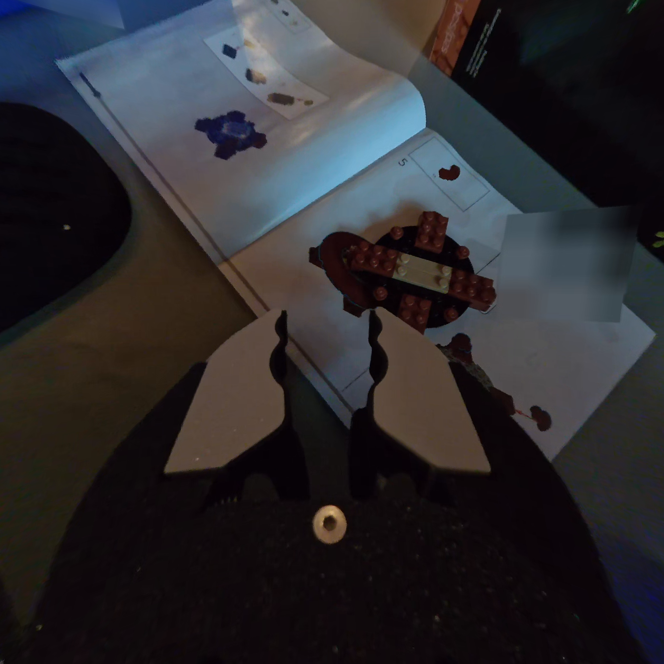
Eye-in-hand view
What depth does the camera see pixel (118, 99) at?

About 190 millimeters.

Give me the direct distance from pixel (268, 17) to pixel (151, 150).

About 152 millimeters.

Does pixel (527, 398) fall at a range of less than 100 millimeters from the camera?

No.

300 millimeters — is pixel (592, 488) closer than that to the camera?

Yes.

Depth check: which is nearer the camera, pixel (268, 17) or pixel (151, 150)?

Pixel (151, 150).

